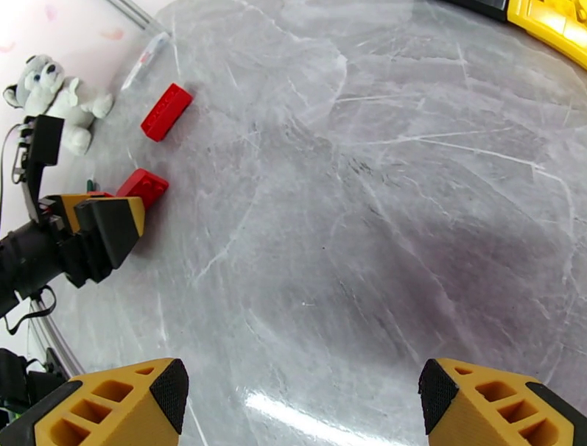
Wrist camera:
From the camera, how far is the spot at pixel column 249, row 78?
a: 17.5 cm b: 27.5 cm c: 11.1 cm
b
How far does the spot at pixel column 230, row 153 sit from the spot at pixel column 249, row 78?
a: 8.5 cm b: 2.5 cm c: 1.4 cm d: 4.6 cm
a
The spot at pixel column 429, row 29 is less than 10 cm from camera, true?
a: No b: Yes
a
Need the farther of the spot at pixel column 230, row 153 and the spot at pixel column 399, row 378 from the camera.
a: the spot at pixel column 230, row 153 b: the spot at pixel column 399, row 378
a
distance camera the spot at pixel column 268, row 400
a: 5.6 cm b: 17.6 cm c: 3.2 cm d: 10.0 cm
b
